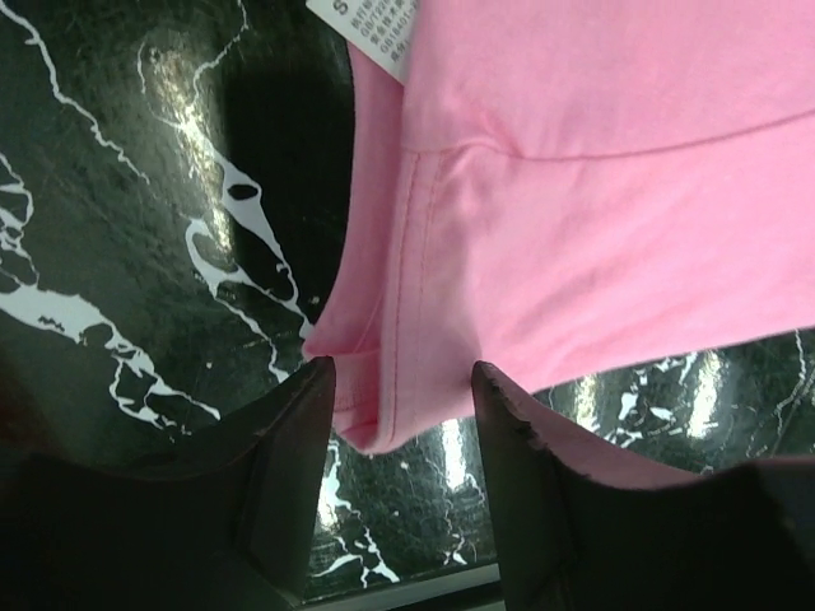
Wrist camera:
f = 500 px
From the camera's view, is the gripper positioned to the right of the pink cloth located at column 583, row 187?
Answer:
No
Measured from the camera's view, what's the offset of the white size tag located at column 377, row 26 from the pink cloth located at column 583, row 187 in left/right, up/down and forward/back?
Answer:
Left: 5.5 centimeters; up: 2.9 centimeters; back: 2.6 centimeters
